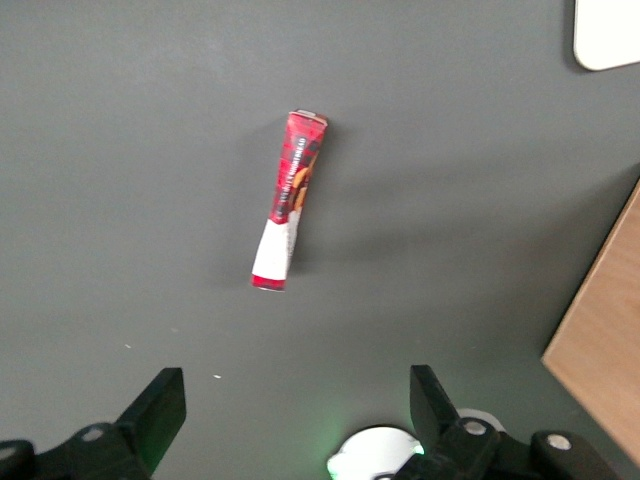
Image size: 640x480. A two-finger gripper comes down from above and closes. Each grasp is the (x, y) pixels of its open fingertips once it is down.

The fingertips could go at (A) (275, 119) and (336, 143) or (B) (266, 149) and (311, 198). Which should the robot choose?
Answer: B

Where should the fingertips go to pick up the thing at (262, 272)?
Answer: [[264, 198], [302, 207]]

